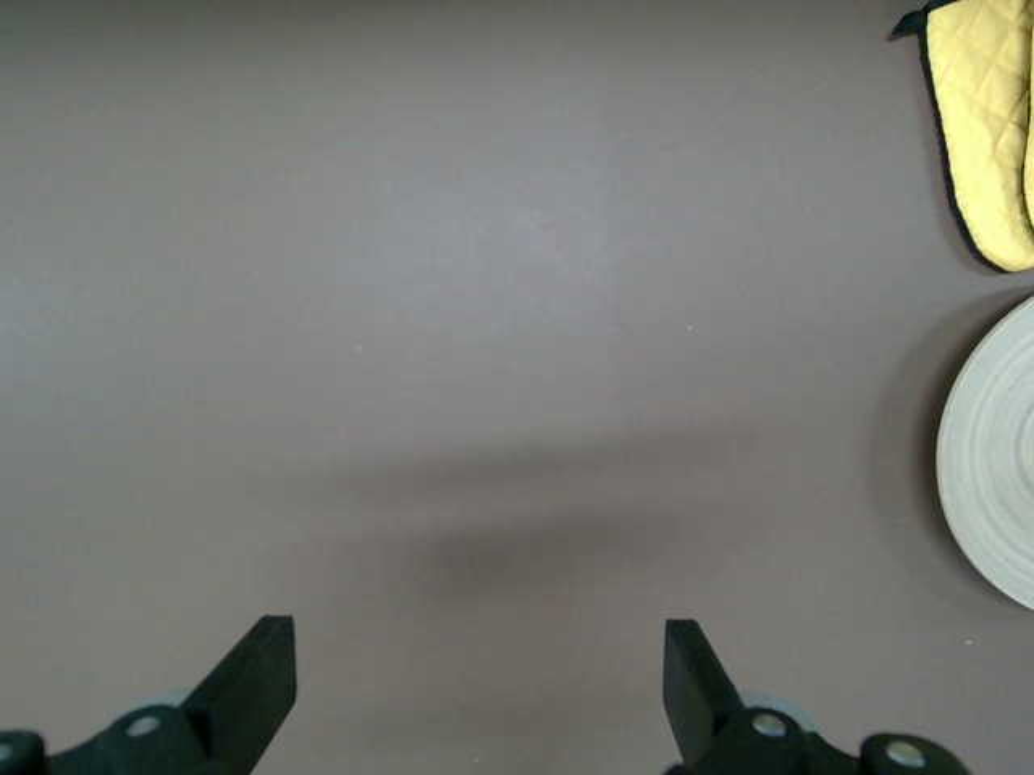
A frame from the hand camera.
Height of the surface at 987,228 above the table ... 0.7 in.
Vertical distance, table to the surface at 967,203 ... 0.6 in.
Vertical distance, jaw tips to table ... 14.7 in.
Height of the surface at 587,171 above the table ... 0.0 in.
